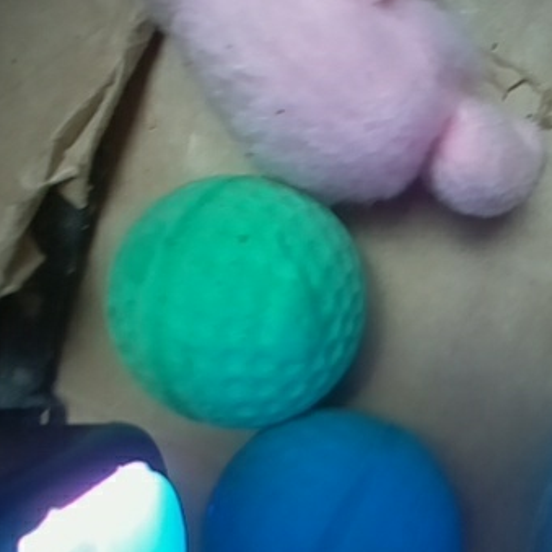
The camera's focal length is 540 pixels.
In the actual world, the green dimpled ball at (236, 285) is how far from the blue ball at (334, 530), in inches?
1.5 inches
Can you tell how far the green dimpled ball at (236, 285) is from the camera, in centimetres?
7.8 centimetres
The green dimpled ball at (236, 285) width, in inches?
1.6 inches
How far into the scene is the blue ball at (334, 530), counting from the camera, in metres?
0.075 metres
